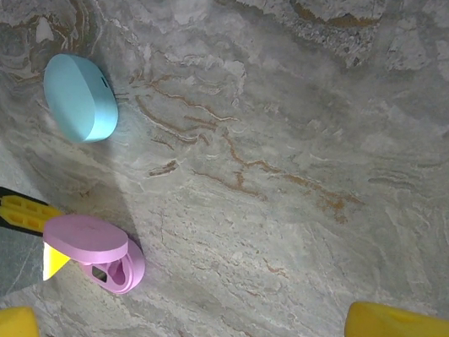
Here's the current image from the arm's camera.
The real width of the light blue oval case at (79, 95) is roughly 4 centimetres.
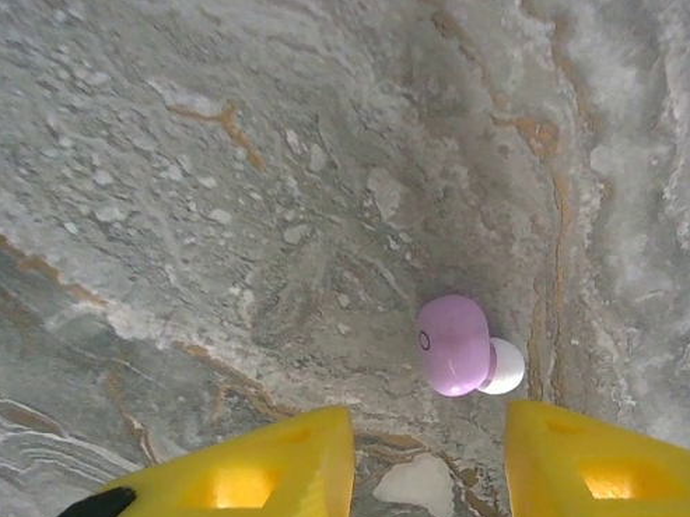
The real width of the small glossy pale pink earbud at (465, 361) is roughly 2 centimetres.
